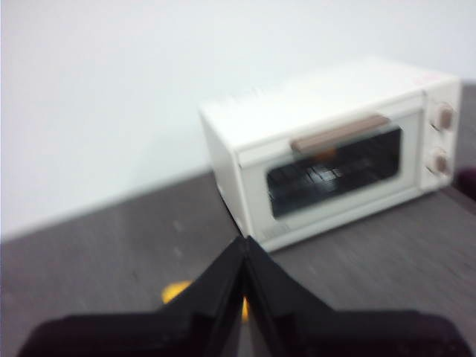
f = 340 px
Operator: Identify whether the beige handle located at <306, 144> is left or right of the gripper in the image.
Robot: Should be right.
Operator: What is the remaining forward travel for the fingers to reach the beige handle located at <306, 144>? No need to be exact.
Robot: Close to 12 in.
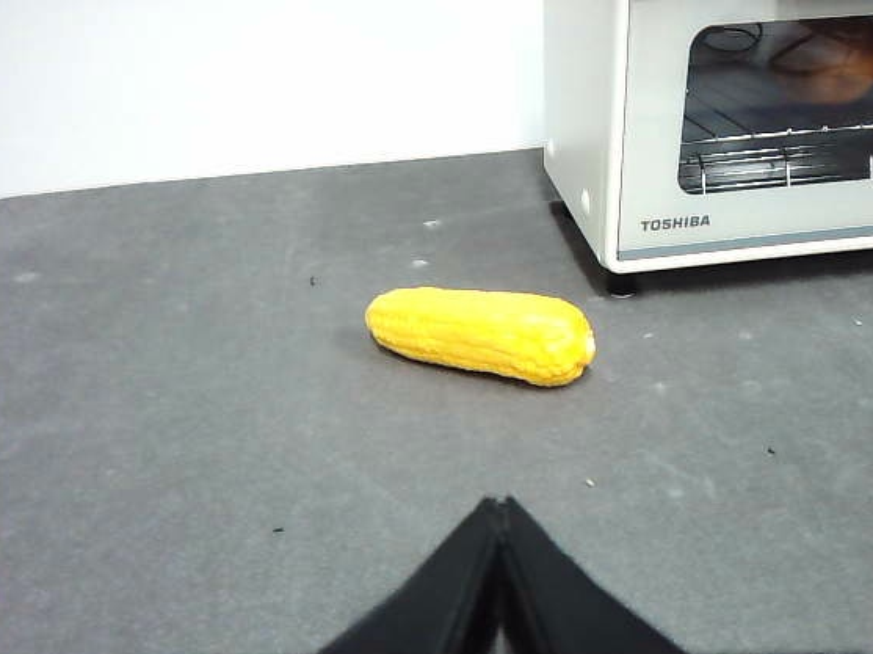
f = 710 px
Operator: Identify whether the corn located at <533, 337> is left or right of the gripper in the image.
Robot: Should be right.
Operator: What is the remaining forward travel for the fingers to reach the corn located at <533, 337>? No need to be exact.
Robot: Close to 9 in.
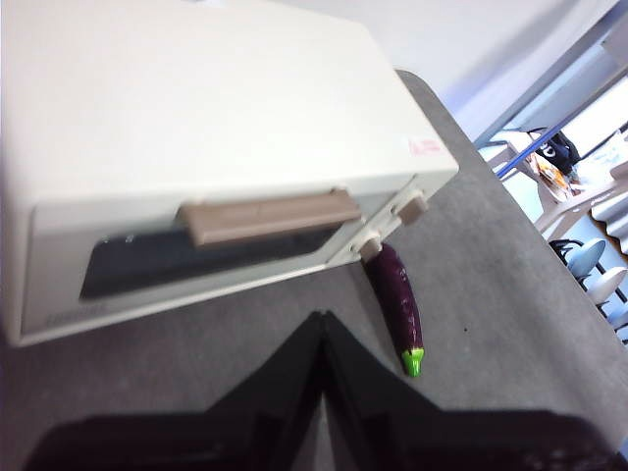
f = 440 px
Operator: Identify whether the beige handle located at <249, 220> is left or right of the gripper in the image.
Robot: Should be left.
Operator: What is the remaining forward travel for the fingers to reach the beige handle located at <249, 220>? No need to be exact.
Robot: Close to 7 in.
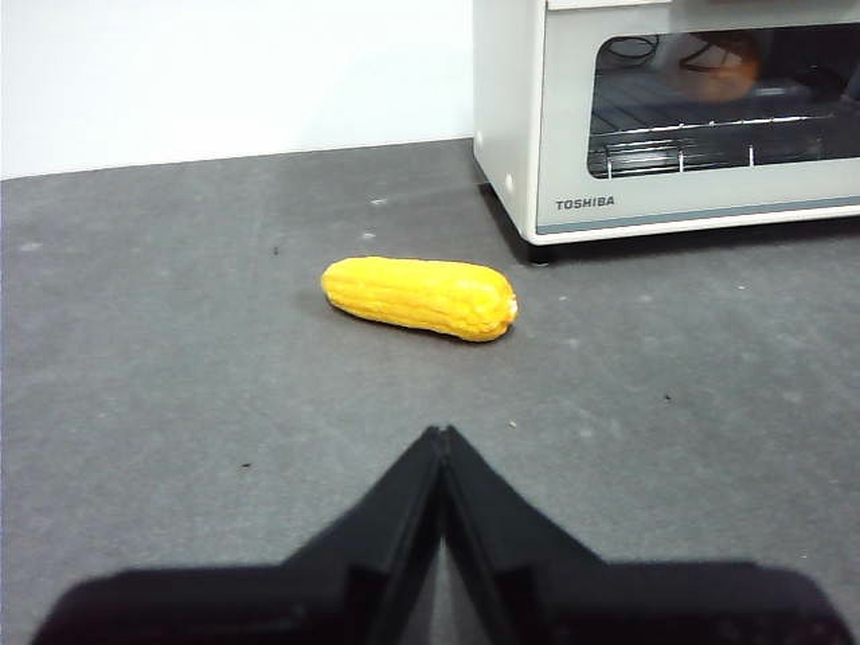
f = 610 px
Operator: Identify whether the corn located at <464, 301> is left or right of the gripper in the image.
Robot: Should be right.
Operator: What is the remaining forward travel for the fingers to reach the corn located at <464, 301>? No need to be exact.
Robot: Close to 9 in.
